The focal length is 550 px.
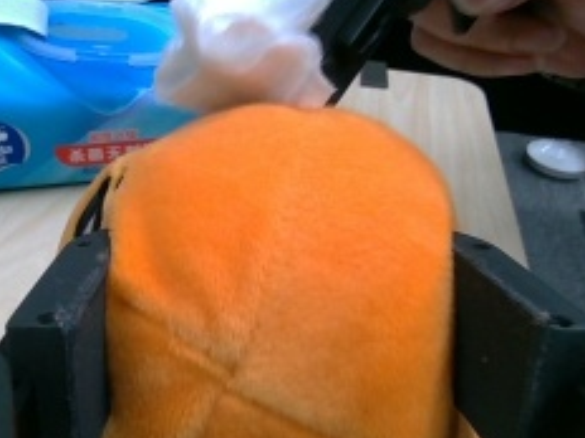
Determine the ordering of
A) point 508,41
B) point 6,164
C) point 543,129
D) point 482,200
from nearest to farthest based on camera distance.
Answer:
point 508,41
point 6,164
point 482,200
point 543,129

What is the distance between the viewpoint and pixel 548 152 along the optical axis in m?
1.59

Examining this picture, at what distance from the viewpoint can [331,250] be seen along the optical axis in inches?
3.48

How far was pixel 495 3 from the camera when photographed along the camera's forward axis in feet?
0.55

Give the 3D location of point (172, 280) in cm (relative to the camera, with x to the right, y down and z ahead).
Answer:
(-1.9, 1.0, 8.6)

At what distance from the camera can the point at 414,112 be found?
1.340 ft

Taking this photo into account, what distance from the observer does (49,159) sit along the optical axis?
0.28 m

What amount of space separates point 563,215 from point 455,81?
1132 mm

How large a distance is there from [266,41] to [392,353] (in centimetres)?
6.8

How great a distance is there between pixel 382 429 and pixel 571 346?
2.9 cm

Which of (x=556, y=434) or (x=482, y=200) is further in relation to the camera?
(x=482, y=200)

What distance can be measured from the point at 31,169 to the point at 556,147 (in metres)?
1.60

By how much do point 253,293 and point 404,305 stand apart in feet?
0.08

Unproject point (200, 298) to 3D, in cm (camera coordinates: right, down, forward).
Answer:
(-1.4, 1.2, 8.4)

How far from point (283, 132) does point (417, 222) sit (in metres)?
0.03

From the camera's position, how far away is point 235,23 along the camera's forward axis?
0.11 m

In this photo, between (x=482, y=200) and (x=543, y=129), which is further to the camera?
(x=543, y=129)

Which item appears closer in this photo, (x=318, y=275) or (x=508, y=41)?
(x=318, y=275)

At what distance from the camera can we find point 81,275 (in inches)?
3.13

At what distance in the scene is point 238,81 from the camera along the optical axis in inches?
3.93

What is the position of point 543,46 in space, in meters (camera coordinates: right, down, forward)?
(0.091, -0.064, 0.215)

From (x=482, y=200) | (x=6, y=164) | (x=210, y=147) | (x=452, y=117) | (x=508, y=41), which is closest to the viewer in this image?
(x=210, y=147)

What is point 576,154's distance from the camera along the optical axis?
1.60 meters
